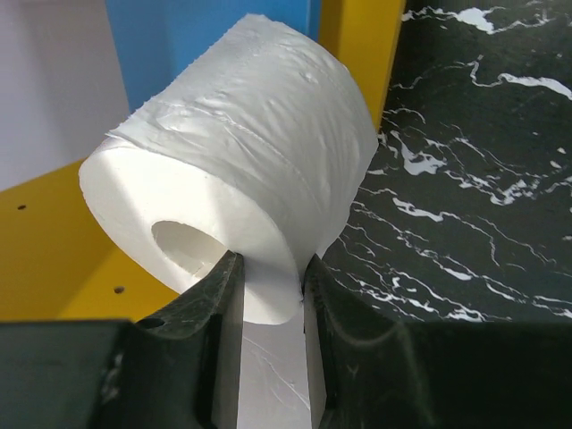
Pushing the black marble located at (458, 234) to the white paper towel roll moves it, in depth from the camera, closer
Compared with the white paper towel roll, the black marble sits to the right in the photo.
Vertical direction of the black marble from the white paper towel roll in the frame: down
